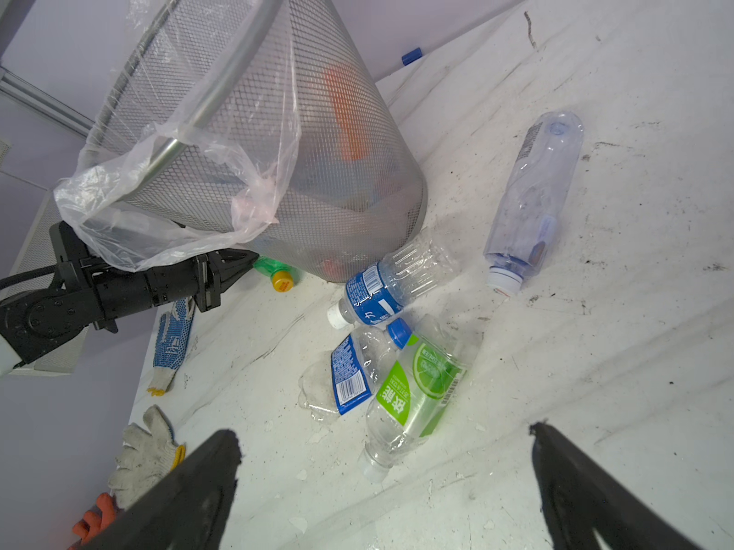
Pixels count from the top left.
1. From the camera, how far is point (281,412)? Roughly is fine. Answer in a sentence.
The camera sees point (281,412) at a depth of 17 in.
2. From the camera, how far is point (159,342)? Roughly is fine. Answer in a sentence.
The camera sees point (159,342) at a depth of 26 in.
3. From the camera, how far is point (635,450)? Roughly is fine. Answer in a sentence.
The camera sees point (635,450) at a depth of 9 in.
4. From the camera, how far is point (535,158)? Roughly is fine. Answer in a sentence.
The camera sees point (535,158) at a depth of 12 in.
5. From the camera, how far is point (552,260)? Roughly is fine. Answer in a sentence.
The camera sees point (552,260) at a depth of 12 in.
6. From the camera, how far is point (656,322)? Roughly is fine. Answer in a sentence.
The camera sees point (656,322) at a depth of 10 in.
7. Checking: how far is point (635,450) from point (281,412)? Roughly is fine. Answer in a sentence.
Going straight from point (635,450) to point (281,412) covers 15 in.
